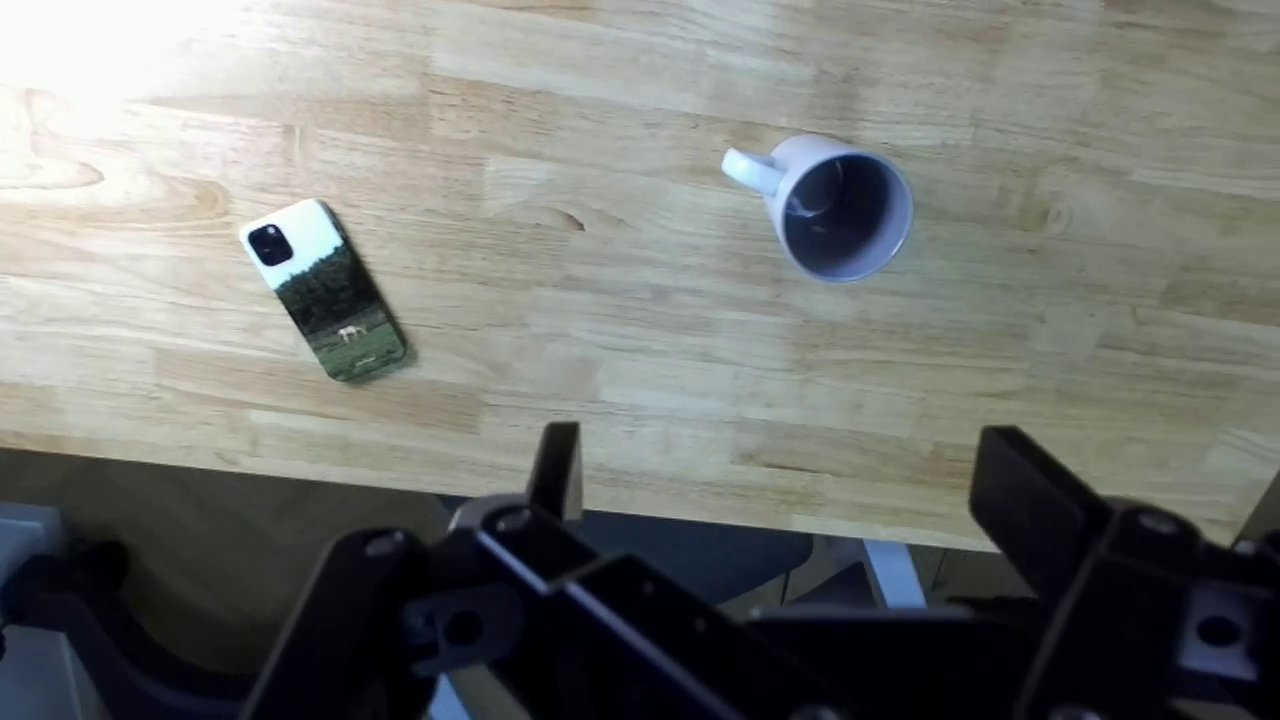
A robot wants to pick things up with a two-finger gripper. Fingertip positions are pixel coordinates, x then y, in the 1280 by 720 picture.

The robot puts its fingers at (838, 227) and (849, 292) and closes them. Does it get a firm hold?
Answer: Yes

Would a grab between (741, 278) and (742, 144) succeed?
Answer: No

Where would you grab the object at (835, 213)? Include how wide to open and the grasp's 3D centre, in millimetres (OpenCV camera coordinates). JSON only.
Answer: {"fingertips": [[798, 275], [803, 140]], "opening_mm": 90, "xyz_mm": [104, -101, 486]}

